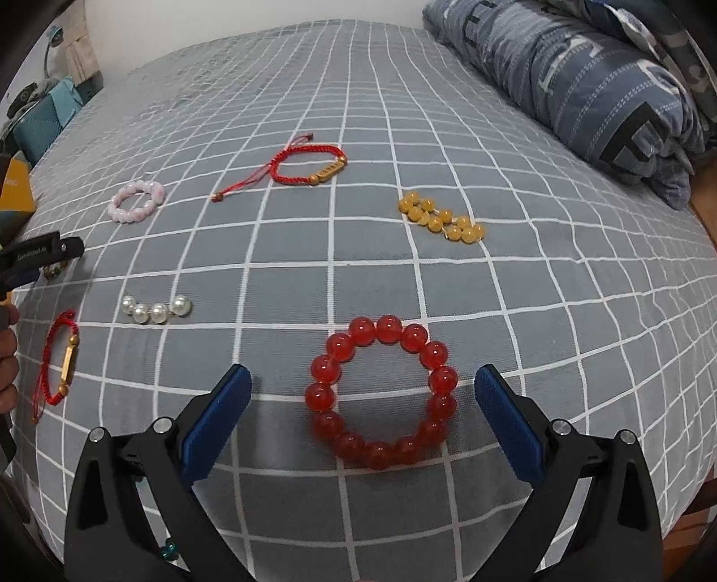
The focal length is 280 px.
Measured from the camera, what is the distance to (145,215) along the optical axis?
6.85 inches

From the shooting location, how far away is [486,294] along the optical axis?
153 mm

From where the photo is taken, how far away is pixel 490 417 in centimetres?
9.5

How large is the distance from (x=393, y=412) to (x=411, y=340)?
0.120ft

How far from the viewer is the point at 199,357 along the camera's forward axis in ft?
0.406

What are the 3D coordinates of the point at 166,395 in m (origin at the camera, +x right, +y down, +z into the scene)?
(-0.106, 0.055, 0.111)

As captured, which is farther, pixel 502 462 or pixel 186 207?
pixel 186 207

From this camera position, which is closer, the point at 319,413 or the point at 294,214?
the point at 319,413

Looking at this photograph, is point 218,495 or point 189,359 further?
point 189,359

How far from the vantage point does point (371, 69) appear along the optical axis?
433 mm

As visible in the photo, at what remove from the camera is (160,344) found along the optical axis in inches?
4.88

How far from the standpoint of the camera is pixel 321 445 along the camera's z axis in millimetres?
111

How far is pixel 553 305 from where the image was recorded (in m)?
0.150

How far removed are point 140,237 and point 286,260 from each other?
0.134 meters

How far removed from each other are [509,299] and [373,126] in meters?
0.229

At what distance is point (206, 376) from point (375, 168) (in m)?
0.194

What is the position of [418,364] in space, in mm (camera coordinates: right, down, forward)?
(26, 36, 133)
